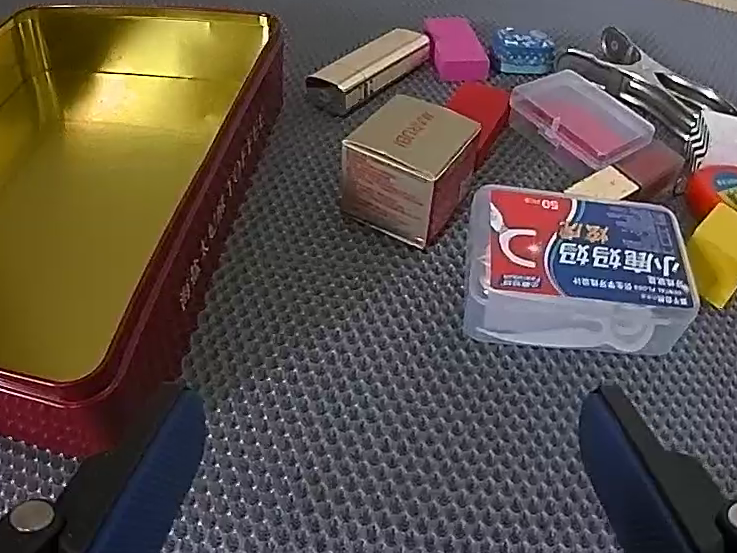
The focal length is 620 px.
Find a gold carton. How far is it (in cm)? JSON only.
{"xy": [411, 172], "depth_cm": 24.3}
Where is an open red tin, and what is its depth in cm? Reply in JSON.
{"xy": [201, 222], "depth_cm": 22.7}
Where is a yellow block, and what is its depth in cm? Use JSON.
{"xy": [726, 252], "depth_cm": 23.7}
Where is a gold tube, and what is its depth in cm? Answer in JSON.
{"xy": [371, 69], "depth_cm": 34.5}
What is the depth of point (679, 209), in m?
0.30
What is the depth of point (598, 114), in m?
0.31
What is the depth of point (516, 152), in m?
0.32
